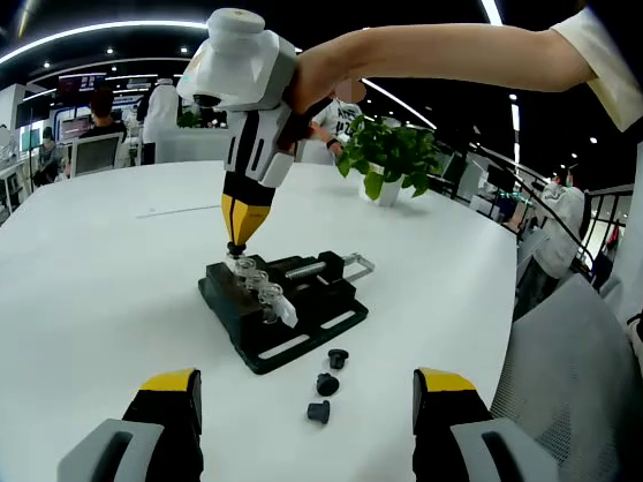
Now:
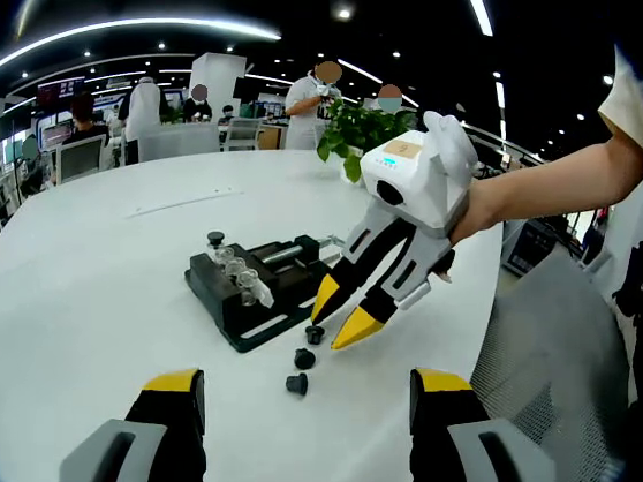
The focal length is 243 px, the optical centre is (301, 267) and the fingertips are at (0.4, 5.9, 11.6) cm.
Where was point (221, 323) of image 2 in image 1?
[238, 340]
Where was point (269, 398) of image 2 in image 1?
[287, 424]
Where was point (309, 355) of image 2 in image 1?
[332, 381]
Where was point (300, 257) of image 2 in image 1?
[323, 274]
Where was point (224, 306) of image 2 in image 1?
[242, 322]
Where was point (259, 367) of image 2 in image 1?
[278, 390]
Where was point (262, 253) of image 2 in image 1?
[282, 267]
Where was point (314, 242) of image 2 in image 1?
[338, 259]
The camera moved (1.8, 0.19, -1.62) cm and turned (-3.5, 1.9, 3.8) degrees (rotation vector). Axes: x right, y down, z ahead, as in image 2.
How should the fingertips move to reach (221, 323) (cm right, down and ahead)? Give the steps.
In image 1: (238, 340)
Lens distortion: too large to triangulate
Depth ≈ 21.6 cm
Right of the camera ≈ -7.5 cm
Down from the camera ≈ 5.2 cm
From the fingertips = (right, down, depth) − fingertips = (-7.5, 5.2, 21.6) − (0.4, 5.9, 11.6) = (-7.9, -0.7, 10.0) cm
Between the fingers? no
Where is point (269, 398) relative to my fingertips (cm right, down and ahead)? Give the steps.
In image 1: (287, 424)
Lens distortion: too large to triangulate
Depth ≈ 17.3 cm
Right of the camera ≈ -2.6 cm
Down from the camera ≈ 10.4 cm
From the fingertips = (right, down, depth) − fingertips = (-2.6, 10.4, 17.3) − (0.4, 5.9, 11.6) = (-3.0, 4.5, 5.7) cm
Between the fingers? no
